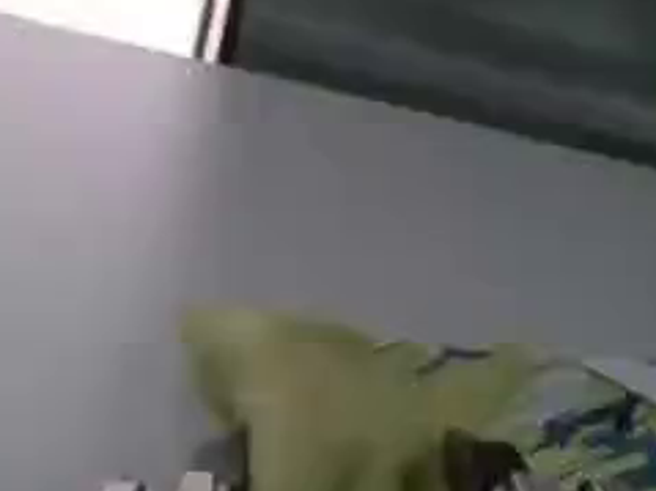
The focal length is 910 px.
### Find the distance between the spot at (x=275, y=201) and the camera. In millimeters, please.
356 mm

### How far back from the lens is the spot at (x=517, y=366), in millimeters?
286 mm

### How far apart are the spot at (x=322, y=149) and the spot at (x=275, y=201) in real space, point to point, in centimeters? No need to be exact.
8 cm

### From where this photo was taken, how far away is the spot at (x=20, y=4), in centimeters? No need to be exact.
161 cm

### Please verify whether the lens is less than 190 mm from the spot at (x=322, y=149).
no

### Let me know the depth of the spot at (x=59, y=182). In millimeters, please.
320 mm

